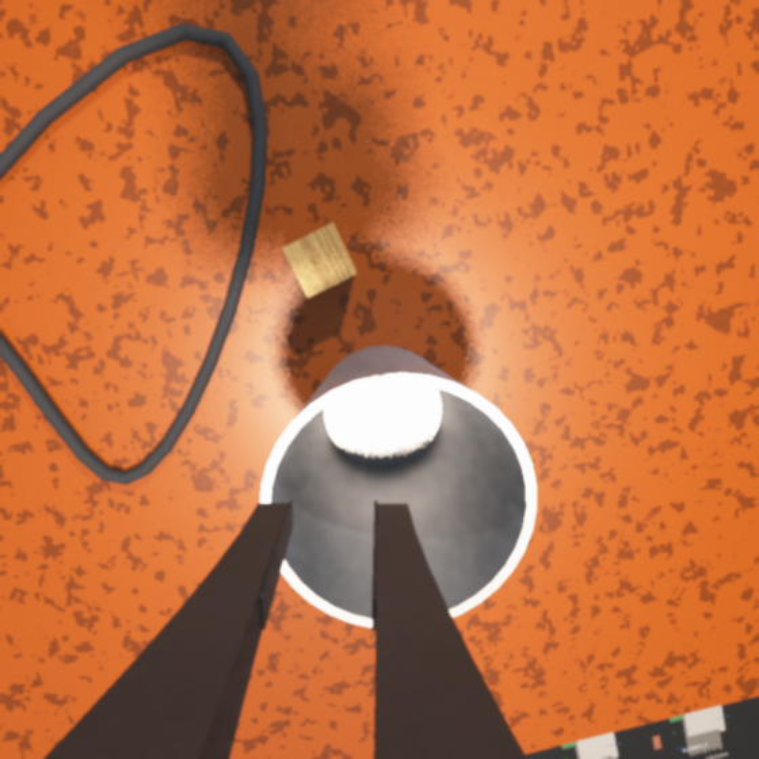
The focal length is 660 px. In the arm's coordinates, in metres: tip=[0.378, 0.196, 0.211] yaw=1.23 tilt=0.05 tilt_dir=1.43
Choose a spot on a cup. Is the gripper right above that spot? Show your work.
Cup: at (405, 462)
Spot straight below the gripper: (340, 378)
Offset right in the picture ~ 0.029 m
Offset up in the picture ~ -0.052 m
Picture right, in the arm's axes = (cos(yaw), sin(yaw)) = (cos(1.23), sin(1.23)) = (0.334, 0.942)
Picture up, in the arm's axes = (-sin(yaw), cos(yaw)) = (-0.942, 0.334)
Move = offset right * picture right + offset up * picture up = 0.029 * (0.334, 0.942) + (-0.052) * (-0.942, 0.334) = (0.059, 0.010) m
New position = tip + move = (0.378, 0.196) + (0.059, 0.010) = (0.437, 0.206) m
Distance to move = sqrt(0.059**2 + 0.010**2) = 0.060 m
Lined up (within 0.02 m)? 0.060 >= 0.02, so no
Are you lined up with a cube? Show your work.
Cube: at (320, 260)
Spot straight below the gripper: (340, 378)
Offset right in the picture ~ -0.008 m
Offset up in the picture ~ 0.044 m
Picture right, in the arm's axes = (cos(yaw), sin(yaw)) = (cos(1.23), sin(1.23)) = (0.334, 0.942)
Picture up, in the arm's axes = (-sin(yaw), cos(yaw)) = (-0.942, 0.334)
Move = offset right * picture right + offset up * picture up = -0.008 * (0.334, 0.942) + 0.044 * (-0.942, 0.334) = (-0.044, 0.007) m
New position = tip + move = (0.378, 0.196) + (-0.044, 0.007) = (0.334, 0.203) m
Distance to move = sqrt((-0.044)**2 + 0.007**2) = 0.045 m
Lined up (within 0.02 m)? 0.045 >= 0.02, so no
